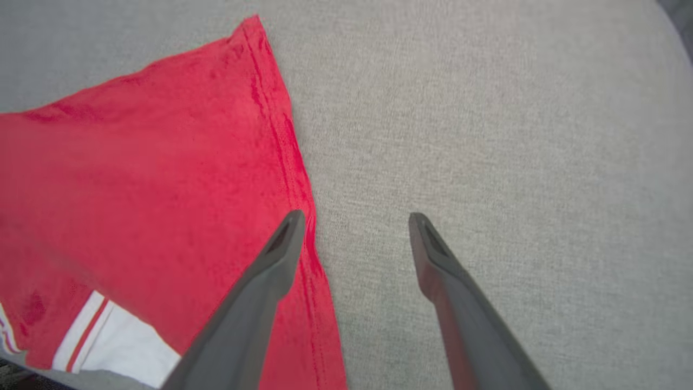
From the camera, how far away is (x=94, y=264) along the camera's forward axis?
17.3 centimetres

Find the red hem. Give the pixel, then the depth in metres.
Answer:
[297,179], 0.185 metres

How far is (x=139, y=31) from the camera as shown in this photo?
0.770ft

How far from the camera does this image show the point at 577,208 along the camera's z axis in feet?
0.59

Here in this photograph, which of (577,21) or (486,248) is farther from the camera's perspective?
(577,21)

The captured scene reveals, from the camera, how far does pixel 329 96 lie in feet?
0.68

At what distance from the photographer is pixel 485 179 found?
0.18 m

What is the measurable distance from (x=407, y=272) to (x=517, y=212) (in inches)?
3.42

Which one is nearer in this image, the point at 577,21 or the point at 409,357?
the point at 409,357

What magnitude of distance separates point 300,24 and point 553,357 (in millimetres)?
309

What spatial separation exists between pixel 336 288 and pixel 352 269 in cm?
1.6

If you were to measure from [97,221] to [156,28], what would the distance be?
0.18m

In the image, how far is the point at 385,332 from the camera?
0.531 ft

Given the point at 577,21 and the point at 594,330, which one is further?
the point at 577,21

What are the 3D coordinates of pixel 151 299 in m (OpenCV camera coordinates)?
(-0.125, 0.068, 0.168)

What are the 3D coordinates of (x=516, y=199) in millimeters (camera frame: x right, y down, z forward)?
(118, 4, 182)

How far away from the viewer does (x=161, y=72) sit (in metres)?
0.21

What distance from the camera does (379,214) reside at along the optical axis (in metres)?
0.18
